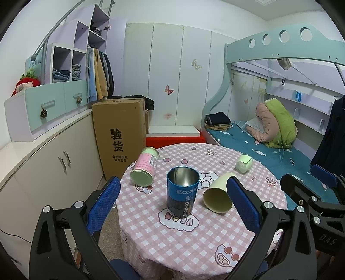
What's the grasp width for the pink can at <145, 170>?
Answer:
About 6.4 cm, judging by the image.
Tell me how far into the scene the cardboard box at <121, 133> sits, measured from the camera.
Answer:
The cardboard box at <121, 133> sits about 110.6 cm away.
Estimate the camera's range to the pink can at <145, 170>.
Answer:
35.1 cm or so.
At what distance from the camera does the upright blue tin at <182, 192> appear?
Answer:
Around 23.8 cm.
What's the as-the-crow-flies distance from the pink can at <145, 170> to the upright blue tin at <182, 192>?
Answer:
That's roughly 14.6 cm.
